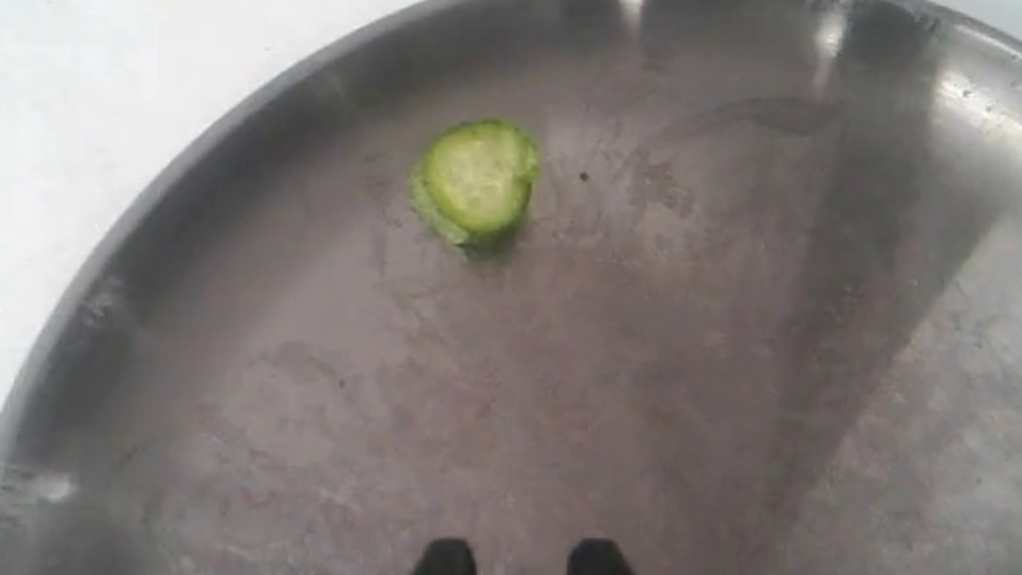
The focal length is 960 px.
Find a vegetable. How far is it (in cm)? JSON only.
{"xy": [471, 180], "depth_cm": 18.4}
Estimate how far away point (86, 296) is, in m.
0.171
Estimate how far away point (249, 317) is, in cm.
17.9
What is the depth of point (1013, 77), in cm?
19.4
